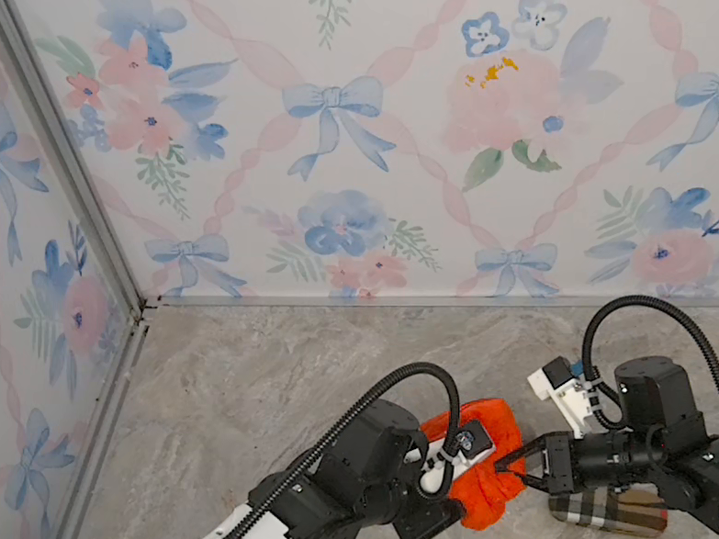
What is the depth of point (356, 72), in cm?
95.5
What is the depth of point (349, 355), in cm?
115.8
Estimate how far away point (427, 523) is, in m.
0.71
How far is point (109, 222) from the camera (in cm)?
113.0
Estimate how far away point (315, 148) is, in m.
1.04
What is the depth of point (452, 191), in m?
1.11
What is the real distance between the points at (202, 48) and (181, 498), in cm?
62.2
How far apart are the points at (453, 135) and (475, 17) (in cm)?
16.6
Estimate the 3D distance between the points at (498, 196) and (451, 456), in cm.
57.9
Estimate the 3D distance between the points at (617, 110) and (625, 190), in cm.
15.0
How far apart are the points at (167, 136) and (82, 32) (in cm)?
16.8
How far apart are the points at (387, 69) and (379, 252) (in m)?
0.33
